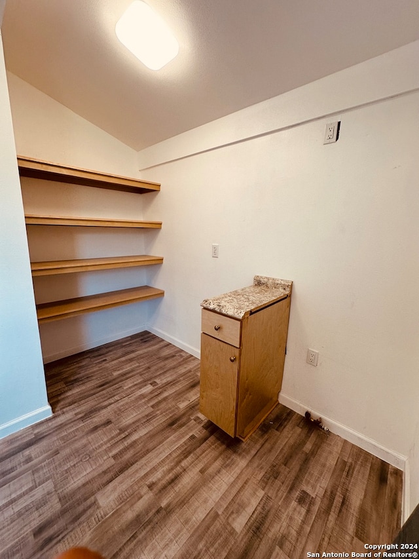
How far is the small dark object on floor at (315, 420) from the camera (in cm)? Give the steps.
Edge pixels: (304, 413), (329, 431)
Real size ≈ 21.2 cm
Size in pixels = √((329 − 304)² + (431 − 413)²) = 31 px
Focal length ≈ 230 px
Distance = focal length × real size / size in pixels = 230 × 21.2 / 31 = 157.3 cm
